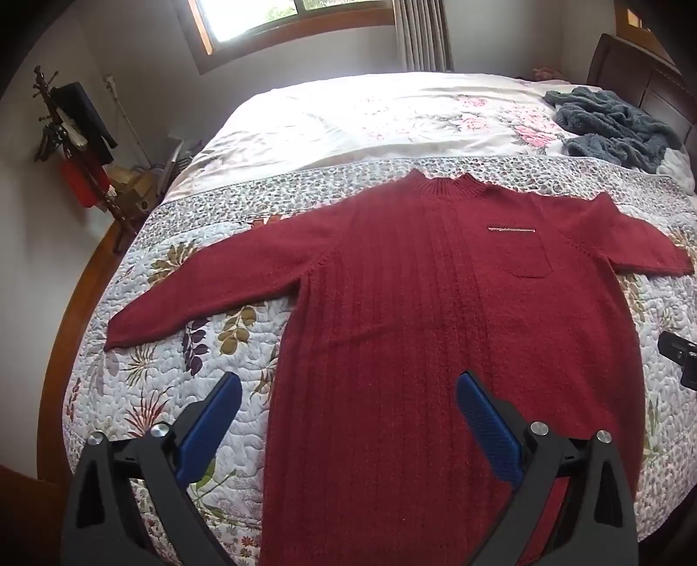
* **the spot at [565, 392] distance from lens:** 0.210 metres
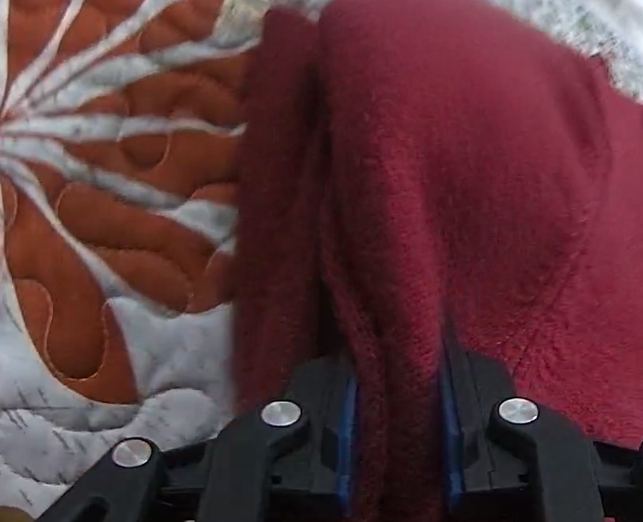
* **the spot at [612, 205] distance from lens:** 0.141 metres
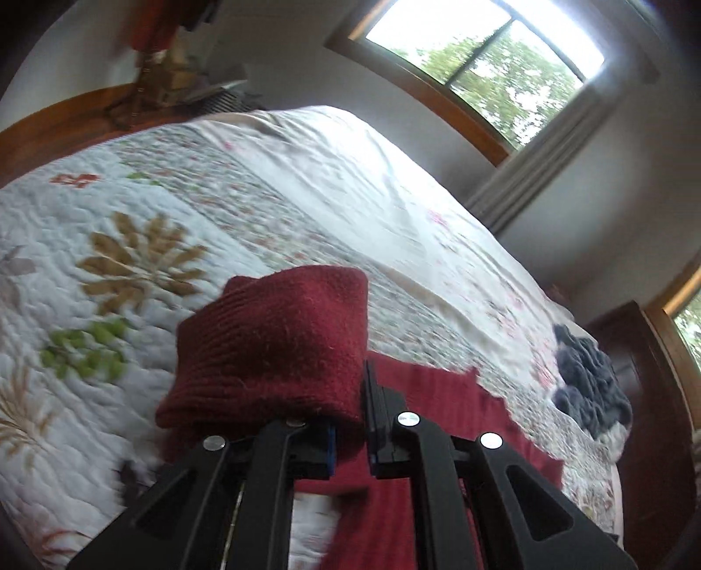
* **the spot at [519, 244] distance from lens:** 1.525 metres
